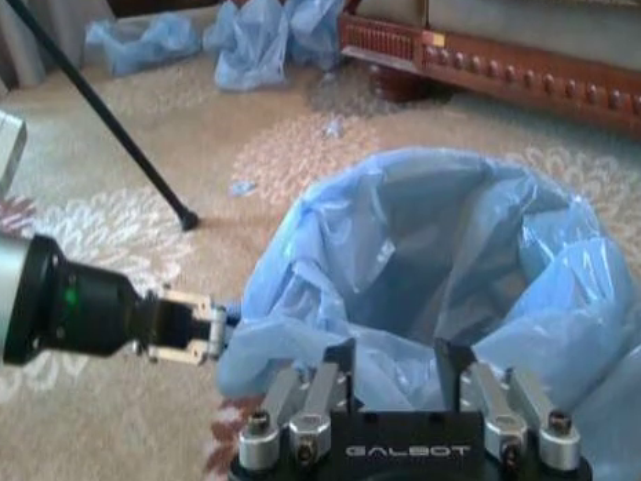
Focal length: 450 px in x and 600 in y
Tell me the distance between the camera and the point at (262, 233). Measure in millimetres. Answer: 829
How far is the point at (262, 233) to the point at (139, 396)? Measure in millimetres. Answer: 294
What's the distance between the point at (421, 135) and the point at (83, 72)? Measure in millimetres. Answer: 1208
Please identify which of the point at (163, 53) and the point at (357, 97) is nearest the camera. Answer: point at (357, 97)
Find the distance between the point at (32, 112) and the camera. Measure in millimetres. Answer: 1402
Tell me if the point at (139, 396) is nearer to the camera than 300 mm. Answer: no
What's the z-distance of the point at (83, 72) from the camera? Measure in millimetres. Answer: 1584
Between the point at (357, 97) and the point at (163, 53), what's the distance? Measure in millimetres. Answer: 713
